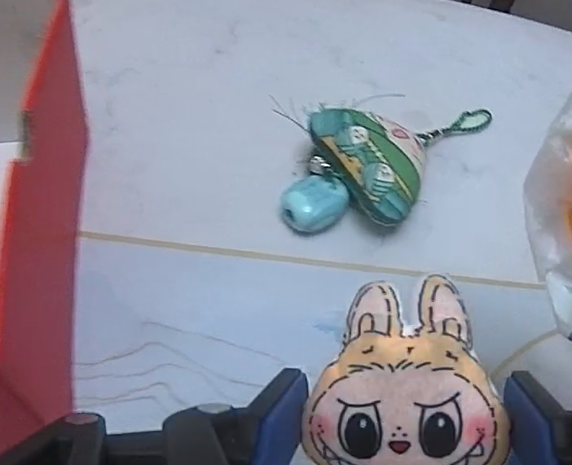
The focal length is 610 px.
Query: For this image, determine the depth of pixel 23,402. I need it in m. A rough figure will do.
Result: 0.20
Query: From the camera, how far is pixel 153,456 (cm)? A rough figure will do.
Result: 9
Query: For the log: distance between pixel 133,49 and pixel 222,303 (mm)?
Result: 221
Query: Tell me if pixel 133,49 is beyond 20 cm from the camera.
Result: yes
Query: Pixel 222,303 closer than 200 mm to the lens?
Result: no
